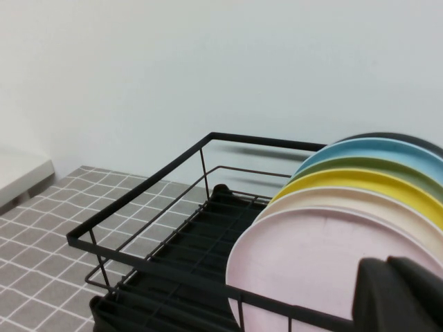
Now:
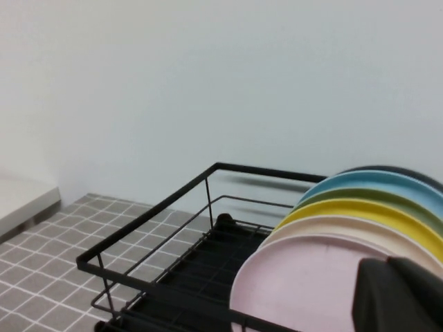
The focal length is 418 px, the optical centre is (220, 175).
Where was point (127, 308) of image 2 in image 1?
[123, 283]
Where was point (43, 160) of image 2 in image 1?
[35, 132]
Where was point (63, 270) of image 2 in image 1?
[58, 244]
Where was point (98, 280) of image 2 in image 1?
[92, 255]
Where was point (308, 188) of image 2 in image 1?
[306, 157]
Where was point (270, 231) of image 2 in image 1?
[267, 202]
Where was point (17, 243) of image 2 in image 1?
[11, 218]
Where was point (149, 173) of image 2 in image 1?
[143, 144]
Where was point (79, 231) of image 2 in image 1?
[73, 204]
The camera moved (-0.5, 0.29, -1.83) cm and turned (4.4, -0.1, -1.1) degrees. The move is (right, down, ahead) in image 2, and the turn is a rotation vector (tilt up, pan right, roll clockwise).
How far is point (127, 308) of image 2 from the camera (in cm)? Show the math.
Match in image 1: (123, 283)
Lens distortion: small
With the camera's turn undone = (123, 283) rotated by (-4.4, 0.1, 1.1) degrees = (119, 316)
Shift in x = 119 - 127 = -8 px, too small to triangulate
Depth by eye ≈ 51.9 cm
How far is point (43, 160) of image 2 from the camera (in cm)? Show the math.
Match in image 1: (35, 132)
Lens distortion: small
With the camera's turn undone = (35, 132) rotated by (-4.4, 0.1, 1.1) degrees = (37, 161)
Shift in x = 37 - 43 = -6 px, too small to triangulate
Depth by eye ≈ 91.5 cm
